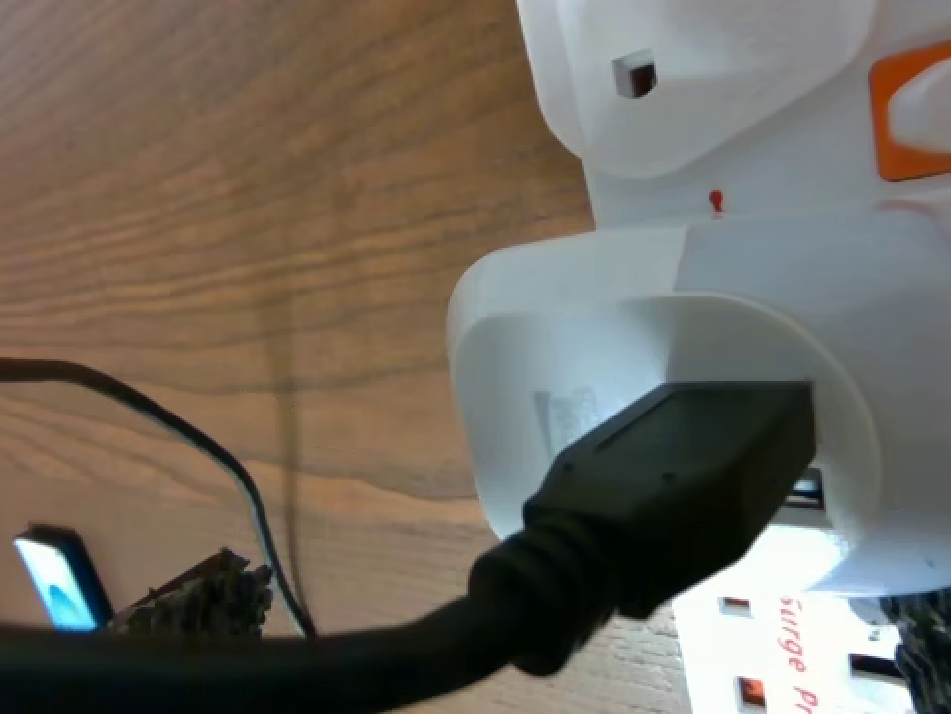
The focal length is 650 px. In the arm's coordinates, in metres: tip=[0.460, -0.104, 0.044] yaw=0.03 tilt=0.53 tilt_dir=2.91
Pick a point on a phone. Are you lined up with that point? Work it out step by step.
Phone: at (46, 544)
Spot straight below the gripper: (672, 446)
Offset right in the image ≈ -0.348 m
Offset up in the image ≈ -0.142 m
Image right, in the arm's axes = (cos(yaw), sin(yaw)) = (cos(0.03), sin(0.03)) = (1.000, 0.030)
Image up, in the arm's axes = (-sin(yaw), cos(yaw)) = (-0.030, 1.000)
Move = offset right × image right + offset up × image up = -0.348 × (1.000, 0.030) + (-0.142) × (-0.030, 1.000) = (-0.344, -0.152) m
Target = tip + move = (0.460, -0.104) + (-0.344, -0.152) = (0.116, -0.256) m
Distance to move = √((-0.344)² + (-0.152)²) = 0.376 m
Lined up (within 0.02 m)? 0.376 ≥ 0.02, so no
